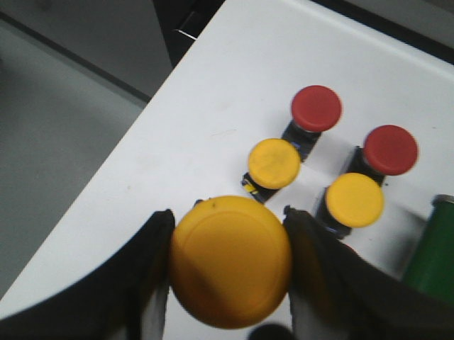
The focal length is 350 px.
Scanning this photo from top to bottom, which do you reach first, the yellow button at pixel (230, 258) or the red button at pixel (316, 105)? Answer: the red button
If you slide a sheet of paper up over the printed photo from its bottom edge, which of the yellow button at pixel (230, 258) or the red button at pixel (316, 105) gets hidden first? Answer: the yellow button
Suppose someone stood far beyond both objects, looking straight back toward the camera. Which would be farther from them, the red button at pixel (316, 105) or the yellow button at pixel (230, 258)? Answer: the yellow button
Suppose the red button at pixel (316, 105) gets packed so it sits right over the yellow button at pixel (230, 258). In the photo, does the red button at pixel (316, 105) move right or left? Answer: left
